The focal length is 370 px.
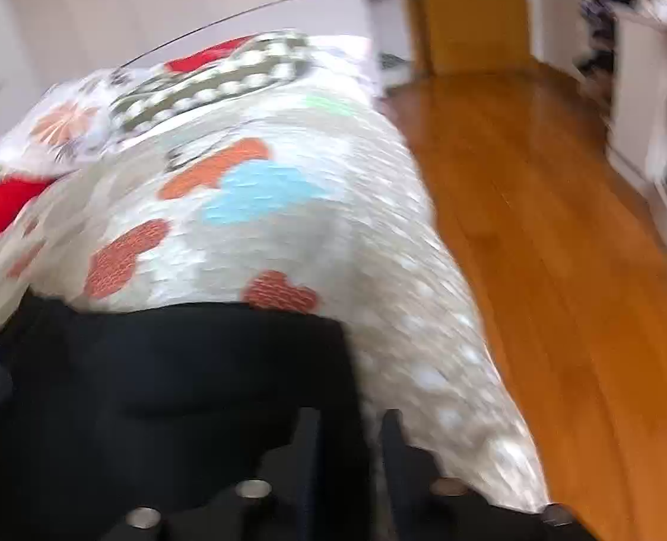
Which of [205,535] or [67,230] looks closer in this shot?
[205,535]

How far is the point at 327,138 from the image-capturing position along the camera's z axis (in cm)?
36.7

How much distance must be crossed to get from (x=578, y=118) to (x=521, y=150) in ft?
2.099

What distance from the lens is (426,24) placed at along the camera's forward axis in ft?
6.926

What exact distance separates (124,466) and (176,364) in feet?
0.180

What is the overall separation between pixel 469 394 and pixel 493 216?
39.40 inches

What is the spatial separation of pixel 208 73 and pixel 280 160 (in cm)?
44.2

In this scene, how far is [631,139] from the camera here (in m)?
0.945

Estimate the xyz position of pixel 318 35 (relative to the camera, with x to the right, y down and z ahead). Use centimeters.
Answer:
(-9.1, -134.8, 176.2)

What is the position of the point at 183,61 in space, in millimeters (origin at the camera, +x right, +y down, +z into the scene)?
(-452, -656, 921)

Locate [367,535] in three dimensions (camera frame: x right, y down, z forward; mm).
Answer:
(11, 89, 99)

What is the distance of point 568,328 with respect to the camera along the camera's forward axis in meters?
0.699

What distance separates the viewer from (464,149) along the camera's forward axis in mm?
1390

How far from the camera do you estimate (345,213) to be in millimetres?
264

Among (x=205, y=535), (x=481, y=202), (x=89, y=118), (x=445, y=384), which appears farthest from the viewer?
(x=481, y=202)

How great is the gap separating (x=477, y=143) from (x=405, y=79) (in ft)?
3.867

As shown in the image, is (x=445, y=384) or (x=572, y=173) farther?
(x=572, y=173)

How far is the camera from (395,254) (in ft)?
0.797

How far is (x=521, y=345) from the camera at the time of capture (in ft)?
2.298

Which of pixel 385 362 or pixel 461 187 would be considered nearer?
pixel 385 362

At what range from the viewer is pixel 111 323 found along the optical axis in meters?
0.189

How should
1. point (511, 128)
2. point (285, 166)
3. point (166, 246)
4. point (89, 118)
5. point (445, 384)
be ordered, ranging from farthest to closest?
point (511, 128) → point (89, 118) → point (285, 166) → point (166, 246) → point (445, 384)

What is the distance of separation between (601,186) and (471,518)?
56.47 inches
